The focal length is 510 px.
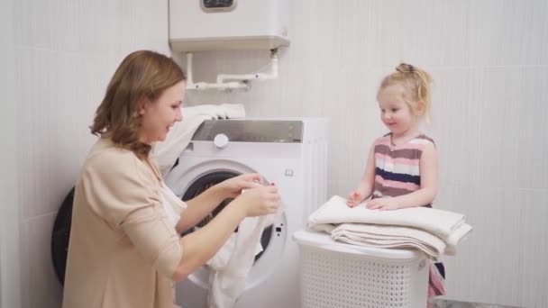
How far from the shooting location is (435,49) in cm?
216

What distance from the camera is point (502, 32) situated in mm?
2080

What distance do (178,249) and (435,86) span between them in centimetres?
147

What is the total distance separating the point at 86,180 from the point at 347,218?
730 millimetres

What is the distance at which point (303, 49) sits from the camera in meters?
2.36

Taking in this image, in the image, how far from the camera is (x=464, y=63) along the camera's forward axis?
2.13 meters

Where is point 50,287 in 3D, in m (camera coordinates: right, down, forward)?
(-0.69, 0.42, 1.59)

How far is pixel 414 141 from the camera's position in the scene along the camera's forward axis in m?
1.74

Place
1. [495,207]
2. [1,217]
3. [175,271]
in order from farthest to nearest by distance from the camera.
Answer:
[495,207] > [1,217] > [175,271]

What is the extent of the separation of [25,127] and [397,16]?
1.53 m

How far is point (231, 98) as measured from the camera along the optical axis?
2484 mm

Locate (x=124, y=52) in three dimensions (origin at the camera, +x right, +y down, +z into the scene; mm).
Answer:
(-571, -388, 1962)

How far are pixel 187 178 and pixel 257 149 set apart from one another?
1.01 ft

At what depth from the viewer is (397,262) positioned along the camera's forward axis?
4.57ft

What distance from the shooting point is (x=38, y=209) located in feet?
5.02

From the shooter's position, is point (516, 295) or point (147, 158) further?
point (516, 295)

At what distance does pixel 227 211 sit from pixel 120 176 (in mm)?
279

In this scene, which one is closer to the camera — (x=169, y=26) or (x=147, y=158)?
(x=147, y=158)

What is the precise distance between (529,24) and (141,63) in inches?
63.5

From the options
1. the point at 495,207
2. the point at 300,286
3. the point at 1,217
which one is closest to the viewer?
the point at 1,217

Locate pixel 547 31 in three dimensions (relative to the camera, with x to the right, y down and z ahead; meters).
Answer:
(1.09, -0.49, 2.04)

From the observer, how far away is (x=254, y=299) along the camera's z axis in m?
1.89
